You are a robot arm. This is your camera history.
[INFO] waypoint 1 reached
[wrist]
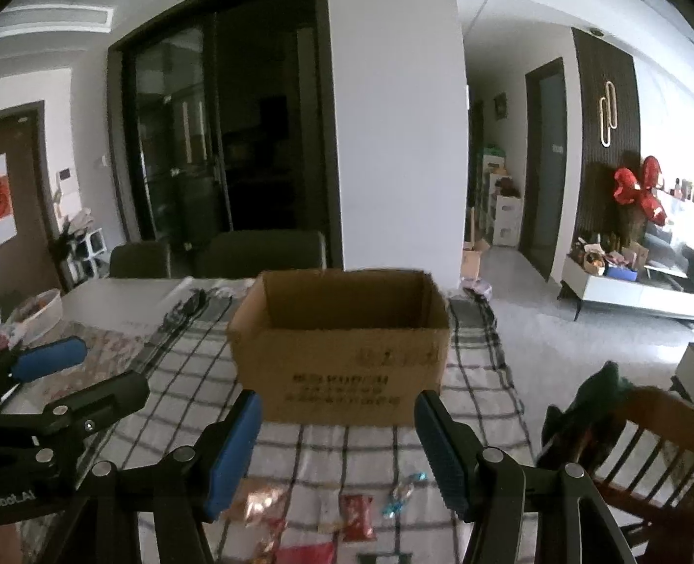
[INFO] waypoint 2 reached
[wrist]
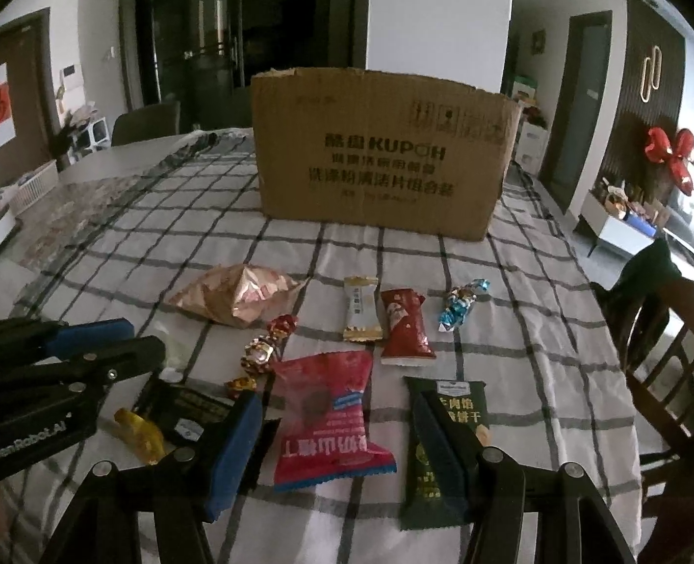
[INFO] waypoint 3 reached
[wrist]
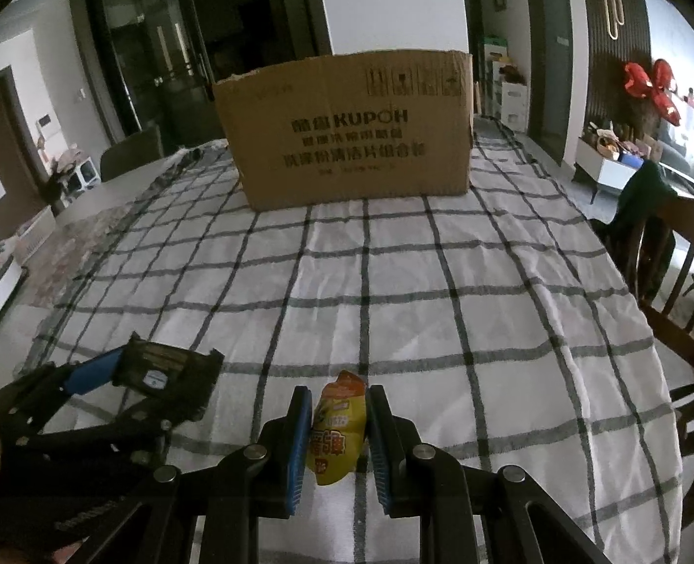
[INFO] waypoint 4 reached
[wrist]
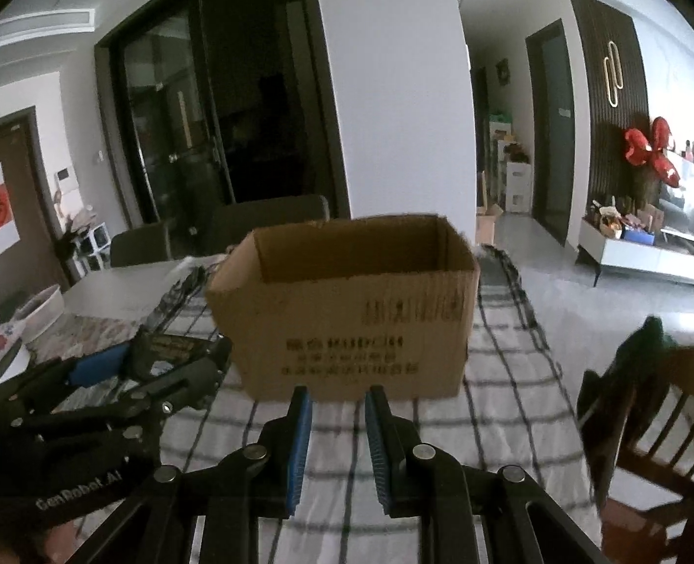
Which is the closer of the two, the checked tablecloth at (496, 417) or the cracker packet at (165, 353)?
The cracker packet

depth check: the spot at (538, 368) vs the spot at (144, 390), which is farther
The spot at (538, 368)

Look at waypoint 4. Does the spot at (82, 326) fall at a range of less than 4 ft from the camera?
Yep

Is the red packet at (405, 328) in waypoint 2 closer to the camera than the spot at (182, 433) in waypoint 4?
Yep

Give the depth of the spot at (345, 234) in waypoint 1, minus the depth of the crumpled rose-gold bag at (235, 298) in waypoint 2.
4.2 ft

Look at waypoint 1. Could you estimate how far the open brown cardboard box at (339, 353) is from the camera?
0.9 ft

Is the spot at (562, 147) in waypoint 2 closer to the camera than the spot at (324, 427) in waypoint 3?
Nope

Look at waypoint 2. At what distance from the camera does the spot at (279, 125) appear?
0.8 ft

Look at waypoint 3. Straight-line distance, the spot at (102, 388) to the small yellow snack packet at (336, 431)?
0.7 ft

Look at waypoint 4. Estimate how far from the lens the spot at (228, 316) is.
0.8 ft

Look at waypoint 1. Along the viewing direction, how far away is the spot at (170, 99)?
4.5 ft

